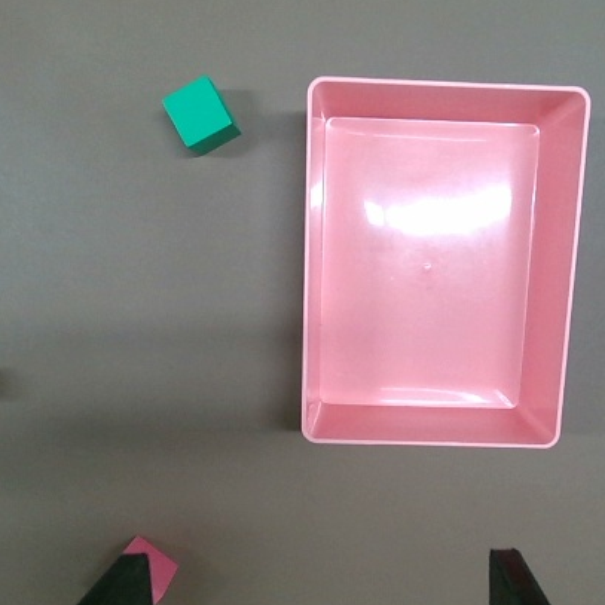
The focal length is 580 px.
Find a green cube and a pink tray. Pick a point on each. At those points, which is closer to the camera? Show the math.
Green cube: at (201, 118), depth ~ 52.9 cm
Pink tray: at (446, 185), depth ~ 58.8 cm
Comparison: 52.9 < 58.8
Closer to the camera: green cube
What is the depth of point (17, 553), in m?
0.661
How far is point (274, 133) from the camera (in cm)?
57.9
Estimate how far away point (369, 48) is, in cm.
56.5
